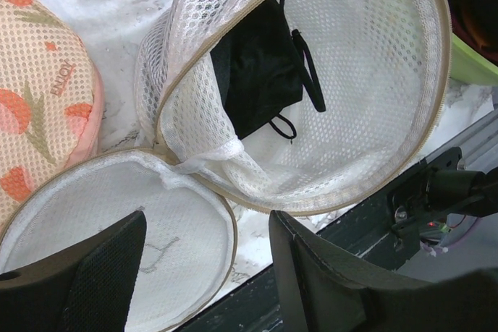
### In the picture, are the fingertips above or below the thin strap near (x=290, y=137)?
The fingertips appear below the thin strap near (x=290, y=137) in the picture.

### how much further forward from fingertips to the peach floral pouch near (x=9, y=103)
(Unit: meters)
Around 0.071 meters to go.

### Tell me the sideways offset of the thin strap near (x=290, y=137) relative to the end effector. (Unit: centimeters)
7.3 centimeters to the right to line up with the thin strap near (x=290, y=137).

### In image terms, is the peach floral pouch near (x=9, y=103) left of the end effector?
Yep.

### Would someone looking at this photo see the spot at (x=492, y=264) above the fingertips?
Nope.

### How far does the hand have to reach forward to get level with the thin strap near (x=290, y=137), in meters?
Approximately 0.136 meters.

